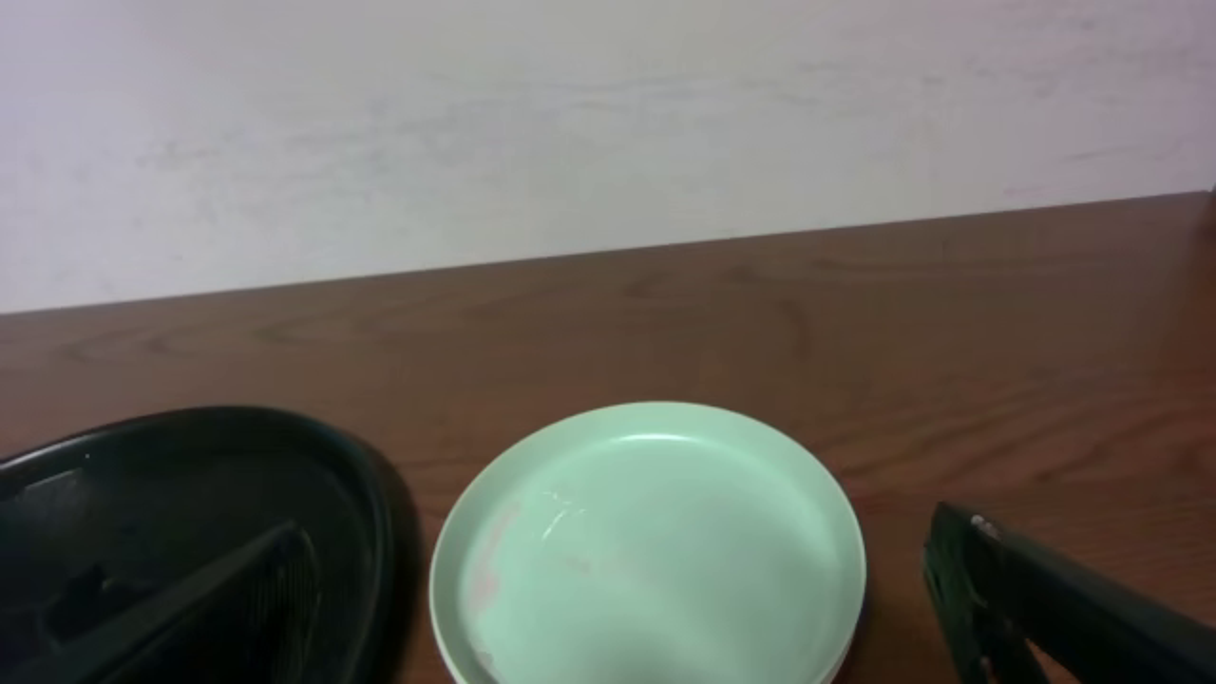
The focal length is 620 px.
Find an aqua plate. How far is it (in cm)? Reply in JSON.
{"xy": [648, 561], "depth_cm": 28.6}
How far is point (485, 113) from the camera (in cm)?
55.6
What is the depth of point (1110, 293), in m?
0.453
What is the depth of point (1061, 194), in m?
0.588
